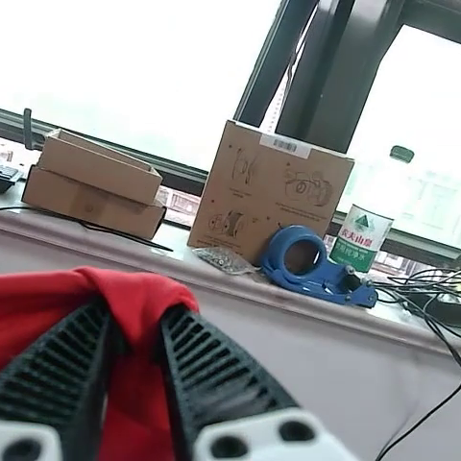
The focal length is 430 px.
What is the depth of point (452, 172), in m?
0.947
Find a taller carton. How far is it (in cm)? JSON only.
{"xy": [276, 192], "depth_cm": 65.7}
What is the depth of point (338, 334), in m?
0.646
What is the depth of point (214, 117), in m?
1.005
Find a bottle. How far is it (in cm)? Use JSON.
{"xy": [367, 226], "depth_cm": 66.3}
